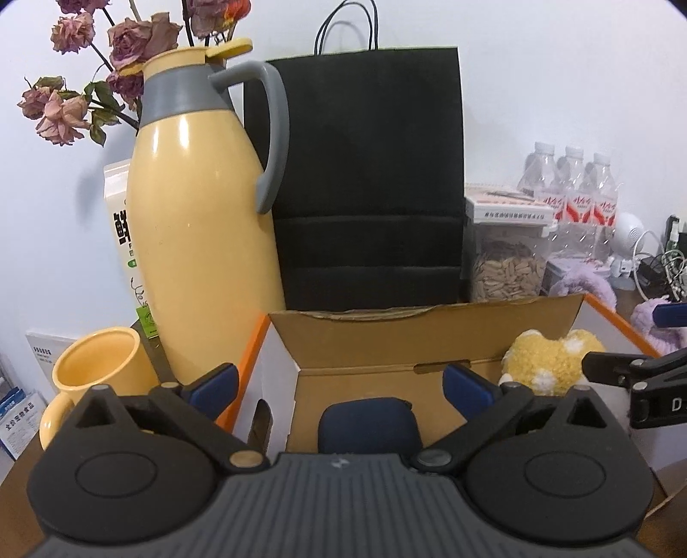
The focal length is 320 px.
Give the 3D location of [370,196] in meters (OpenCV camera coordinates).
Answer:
(0.033, -0.103, 0.356)

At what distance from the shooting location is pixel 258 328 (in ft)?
0.815

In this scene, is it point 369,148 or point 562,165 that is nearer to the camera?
point 369,148

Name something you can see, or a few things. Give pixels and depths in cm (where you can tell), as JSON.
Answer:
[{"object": "yellow mug", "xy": [99, 373]}, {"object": "black paper bag", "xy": [369, 179], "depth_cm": 34.8}, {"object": "tall yellow thermos jug", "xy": [202, 240], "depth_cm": 22.9}, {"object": "open cardboard box", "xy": [385, 339], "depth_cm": 28.5}, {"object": "navy zip pouch", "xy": [367, 426], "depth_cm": 20.6}]

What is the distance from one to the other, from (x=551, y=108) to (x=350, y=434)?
0.531 metres

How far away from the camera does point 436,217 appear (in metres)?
0.350

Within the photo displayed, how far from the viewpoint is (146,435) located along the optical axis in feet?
0.193

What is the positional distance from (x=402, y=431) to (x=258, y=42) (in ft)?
1.704

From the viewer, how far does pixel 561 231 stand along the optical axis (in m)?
0.405

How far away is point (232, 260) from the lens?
0.807 feet

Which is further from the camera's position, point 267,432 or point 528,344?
point 528,344

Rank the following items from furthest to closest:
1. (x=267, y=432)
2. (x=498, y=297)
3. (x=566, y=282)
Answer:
(x=498, y=297) > (x=566, y=282) > (x=267, y=432)

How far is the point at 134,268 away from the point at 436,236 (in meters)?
0.368

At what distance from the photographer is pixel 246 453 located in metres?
0.061

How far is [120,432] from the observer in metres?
0.057

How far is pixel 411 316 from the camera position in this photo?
0.275 meters

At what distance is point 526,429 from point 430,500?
0.054 metres

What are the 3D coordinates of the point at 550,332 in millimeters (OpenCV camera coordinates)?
(218, 48, 283)
